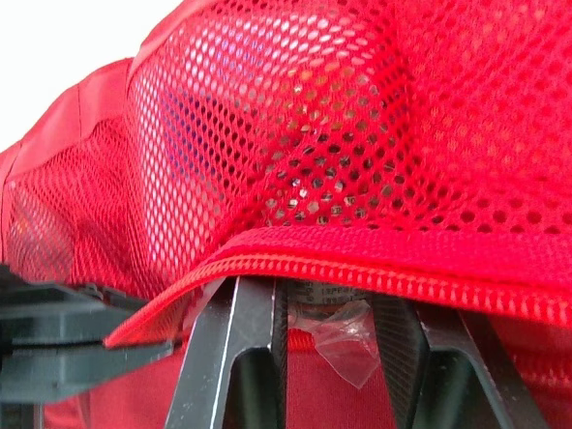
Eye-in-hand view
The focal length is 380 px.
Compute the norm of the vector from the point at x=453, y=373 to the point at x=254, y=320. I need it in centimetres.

3.3

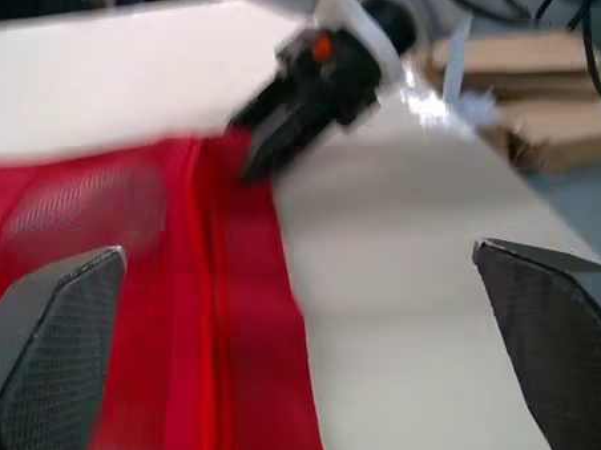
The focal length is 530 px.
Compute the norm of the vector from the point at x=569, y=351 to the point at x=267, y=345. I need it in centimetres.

15.1

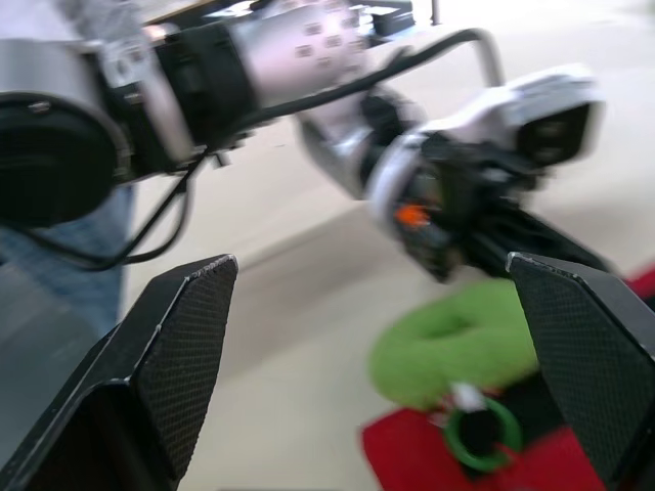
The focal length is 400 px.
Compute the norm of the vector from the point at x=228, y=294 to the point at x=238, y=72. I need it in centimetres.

16.6

